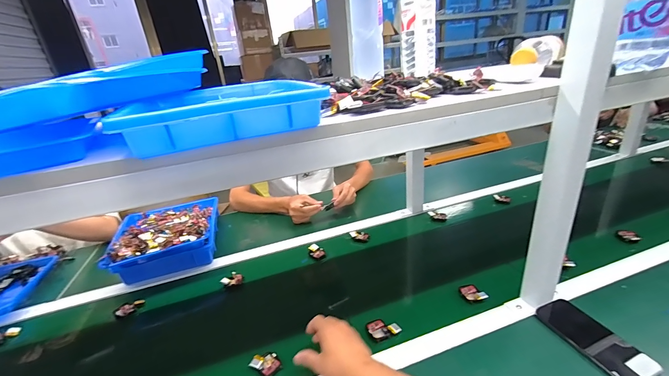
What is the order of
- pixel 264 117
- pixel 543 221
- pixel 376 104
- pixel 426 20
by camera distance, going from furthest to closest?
pixel 426 20
pixel 543 221
pixel 376 104
pixel 264 117

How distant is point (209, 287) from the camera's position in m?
0.735

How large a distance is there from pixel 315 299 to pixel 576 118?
1020mm

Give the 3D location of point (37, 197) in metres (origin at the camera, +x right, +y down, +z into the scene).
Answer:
(-0.294, 0.009, 0.300)

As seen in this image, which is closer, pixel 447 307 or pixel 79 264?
pixel 447 307

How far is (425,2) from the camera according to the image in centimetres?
59.5

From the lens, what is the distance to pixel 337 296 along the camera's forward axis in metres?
1.198

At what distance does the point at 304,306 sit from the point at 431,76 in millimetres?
925

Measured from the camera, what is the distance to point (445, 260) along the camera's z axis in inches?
39.44

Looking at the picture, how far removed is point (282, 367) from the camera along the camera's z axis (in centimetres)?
52.0

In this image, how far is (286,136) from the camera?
349 mm

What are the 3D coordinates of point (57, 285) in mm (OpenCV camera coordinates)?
(-725, 256, 794)

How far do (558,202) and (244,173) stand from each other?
48.9 cm

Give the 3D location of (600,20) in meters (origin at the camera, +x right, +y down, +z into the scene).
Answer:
(0.336, -0.212, 0.382)

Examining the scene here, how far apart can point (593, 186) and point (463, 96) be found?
107.3 centimetres

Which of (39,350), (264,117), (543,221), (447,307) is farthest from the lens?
(39,350)

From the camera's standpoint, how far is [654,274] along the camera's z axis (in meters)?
0.595

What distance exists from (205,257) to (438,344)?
1.941 feet

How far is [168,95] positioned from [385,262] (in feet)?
2.872

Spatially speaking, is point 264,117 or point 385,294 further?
point 385,294

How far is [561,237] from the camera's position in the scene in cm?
50.9

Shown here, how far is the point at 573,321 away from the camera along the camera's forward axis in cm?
54.3
